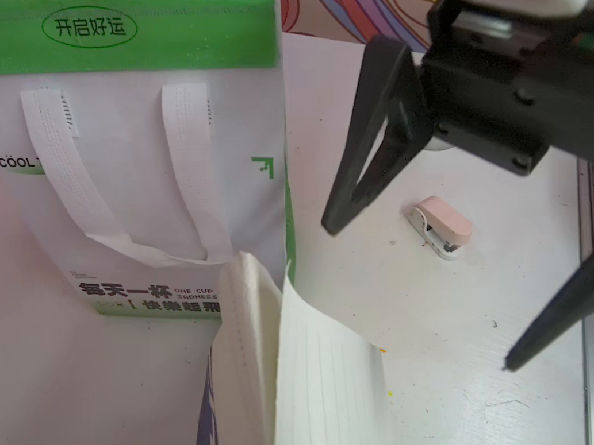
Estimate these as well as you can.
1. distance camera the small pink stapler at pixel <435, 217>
39.7 cm.
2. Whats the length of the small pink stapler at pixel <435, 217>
6.2 cm.
